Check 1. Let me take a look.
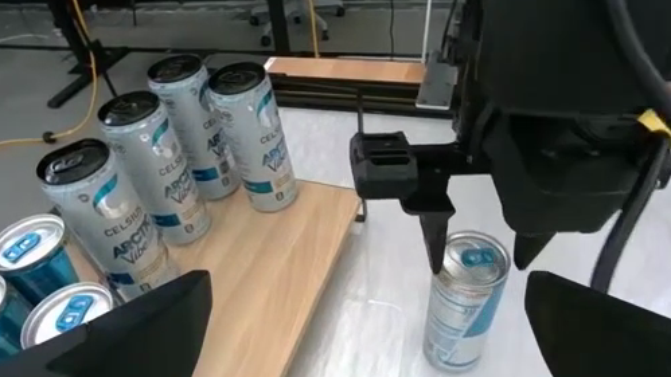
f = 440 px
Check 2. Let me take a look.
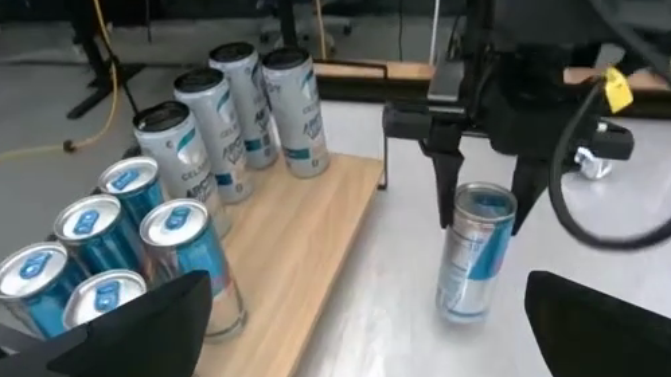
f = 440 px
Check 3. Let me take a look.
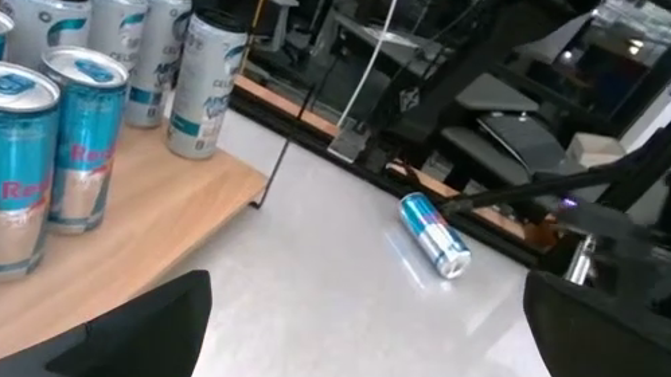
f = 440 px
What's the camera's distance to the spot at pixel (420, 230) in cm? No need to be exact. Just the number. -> 64
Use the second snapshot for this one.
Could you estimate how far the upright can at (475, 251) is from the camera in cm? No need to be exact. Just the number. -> 36
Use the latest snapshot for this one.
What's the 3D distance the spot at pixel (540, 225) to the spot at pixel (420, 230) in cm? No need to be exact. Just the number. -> 42
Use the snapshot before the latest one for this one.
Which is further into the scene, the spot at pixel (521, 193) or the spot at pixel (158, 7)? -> spot at pixel (158, 7)
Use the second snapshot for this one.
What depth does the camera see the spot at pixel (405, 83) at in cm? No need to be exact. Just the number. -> 81
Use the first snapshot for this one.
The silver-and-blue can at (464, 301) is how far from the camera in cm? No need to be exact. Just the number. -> 30
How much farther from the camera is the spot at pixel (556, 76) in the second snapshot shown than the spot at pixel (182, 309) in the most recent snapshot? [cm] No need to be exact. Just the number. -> 20
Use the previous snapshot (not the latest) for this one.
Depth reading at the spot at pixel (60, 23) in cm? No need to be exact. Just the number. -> 393
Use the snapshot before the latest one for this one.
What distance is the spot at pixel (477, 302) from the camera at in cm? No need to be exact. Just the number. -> 40
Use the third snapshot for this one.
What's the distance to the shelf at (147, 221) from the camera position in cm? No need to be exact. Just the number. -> 38
